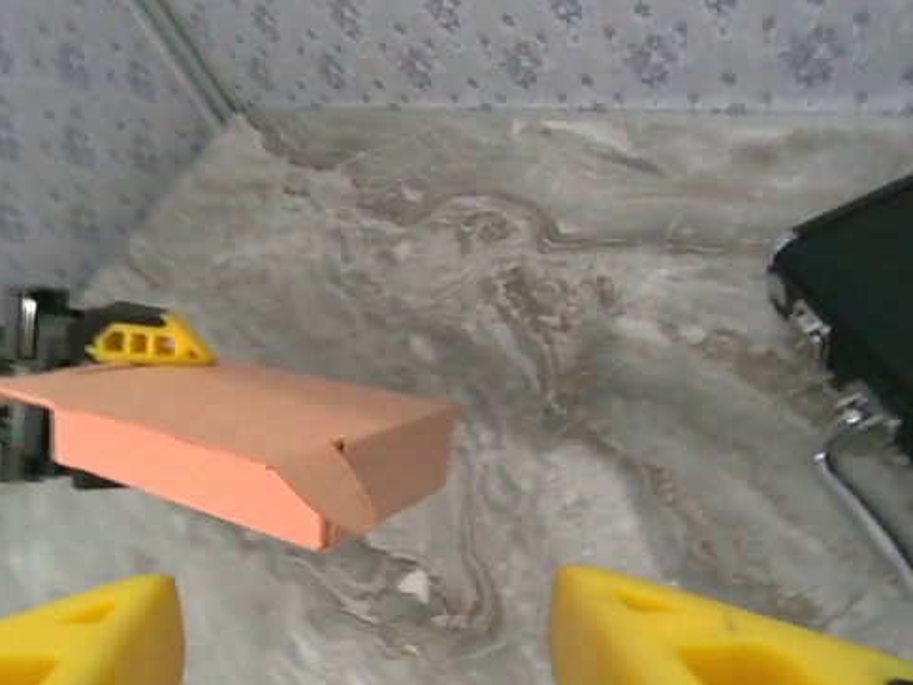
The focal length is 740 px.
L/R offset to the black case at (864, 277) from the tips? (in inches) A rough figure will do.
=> right by 10
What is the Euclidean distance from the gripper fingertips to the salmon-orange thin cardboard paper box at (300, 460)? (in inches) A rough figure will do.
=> 6
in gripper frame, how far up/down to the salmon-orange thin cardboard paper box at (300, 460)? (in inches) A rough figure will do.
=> down by 3
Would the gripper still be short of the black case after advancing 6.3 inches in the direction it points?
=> yep
